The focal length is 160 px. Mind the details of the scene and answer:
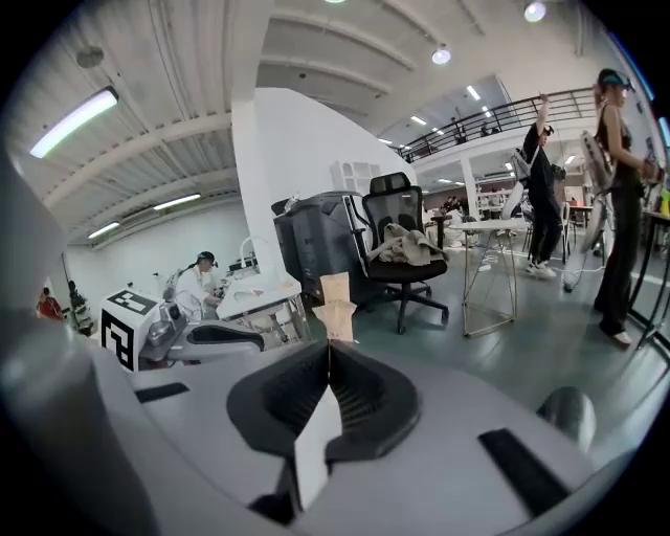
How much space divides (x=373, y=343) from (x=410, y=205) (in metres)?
1.115

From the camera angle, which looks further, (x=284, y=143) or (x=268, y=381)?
(x=284, y=143)

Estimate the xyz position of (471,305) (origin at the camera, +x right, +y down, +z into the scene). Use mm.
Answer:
(1140, 338, 1029)

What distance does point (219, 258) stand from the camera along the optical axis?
12.720 ft

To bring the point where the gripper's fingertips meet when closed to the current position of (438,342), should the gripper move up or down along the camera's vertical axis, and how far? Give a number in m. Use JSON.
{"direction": "down", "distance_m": 0.435}

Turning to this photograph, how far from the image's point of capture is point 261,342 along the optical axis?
0.575 feet

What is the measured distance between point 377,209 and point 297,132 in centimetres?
210.9

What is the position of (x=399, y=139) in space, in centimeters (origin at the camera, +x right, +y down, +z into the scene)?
(299.2, -555.9, 569.0)

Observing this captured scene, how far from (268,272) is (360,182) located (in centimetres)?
224.5

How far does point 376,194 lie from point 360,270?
691 mm

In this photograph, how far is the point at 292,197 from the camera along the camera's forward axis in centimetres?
136.2

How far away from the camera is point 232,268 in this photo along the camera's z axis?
7.438ft

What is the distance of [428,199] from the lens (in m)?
6.202

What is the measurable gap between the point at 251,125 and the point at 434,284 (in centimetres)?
253.8

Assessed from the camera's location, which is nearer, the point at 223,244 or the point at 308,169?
the point at 308,169

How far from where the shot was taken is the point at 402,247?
42.25 inches

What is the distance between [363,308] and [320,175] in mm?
2194

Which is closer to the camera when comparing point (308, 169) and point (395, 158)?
point (308, 169)

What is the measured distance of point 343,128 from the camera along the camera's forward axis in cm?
254.8

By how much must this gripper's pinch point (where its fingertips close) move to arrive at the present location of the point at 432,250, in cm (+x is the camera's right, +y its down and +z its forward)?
(67.7, -14.2, 84.4)

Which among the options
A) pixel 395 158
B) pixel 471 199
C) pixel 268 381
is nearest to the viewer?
pixel 268 381

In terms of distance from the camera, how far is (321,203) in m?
1.160

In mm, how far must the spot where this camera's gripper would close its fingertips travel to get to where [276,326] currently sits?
1146

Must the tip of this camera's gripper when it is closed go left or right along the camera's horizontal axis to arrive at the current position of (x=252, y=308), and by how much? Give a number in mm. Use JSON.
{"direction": "left", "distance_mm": 420}

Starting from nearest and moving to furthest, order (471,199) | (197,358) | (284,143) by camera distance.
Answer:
(197,358) → (284,143) → (471,199)

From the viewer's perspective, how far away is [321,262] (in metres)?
1.285

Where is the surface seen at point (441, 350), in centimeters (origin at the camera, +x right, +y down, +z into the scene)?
(63.9, 50.7, 75.4)
